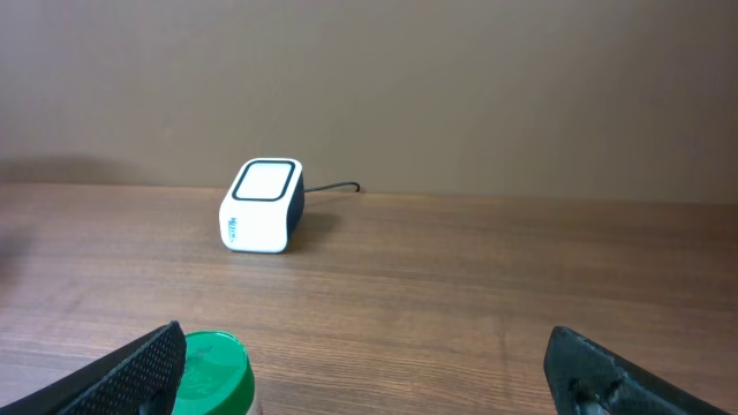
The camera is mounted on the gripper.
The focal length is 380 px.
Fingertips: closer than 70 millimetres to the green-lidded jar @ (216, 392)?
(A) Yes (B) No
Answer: (B)
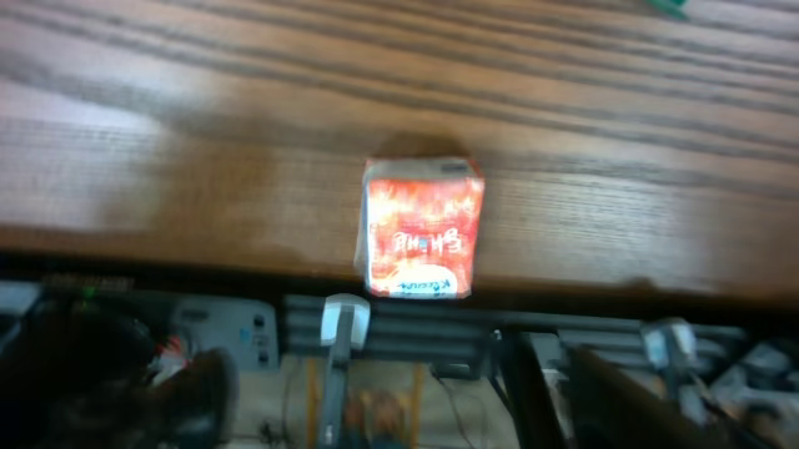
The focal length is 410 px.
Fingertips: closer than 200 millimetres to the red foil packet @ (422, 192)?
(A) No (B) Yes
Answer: (B)
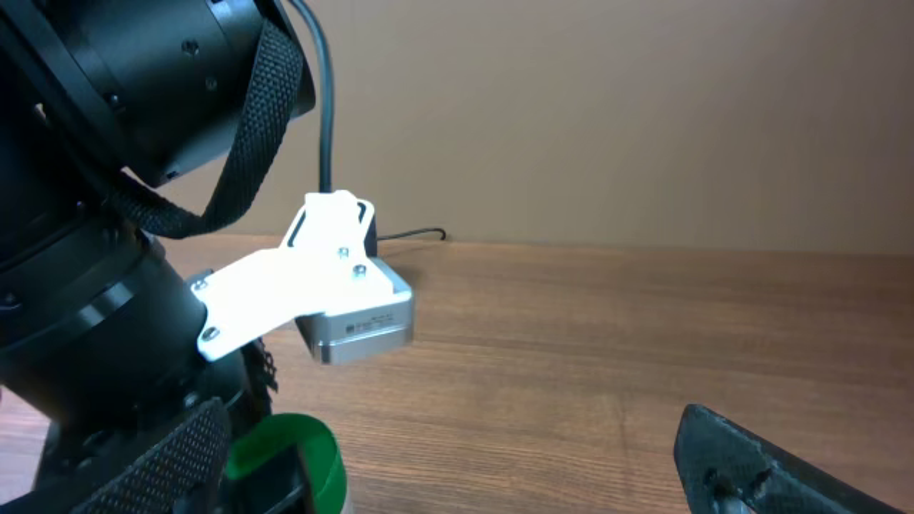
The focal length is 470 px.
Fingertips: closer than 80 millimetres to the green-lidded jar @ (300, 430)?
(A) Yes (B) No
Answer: (B)
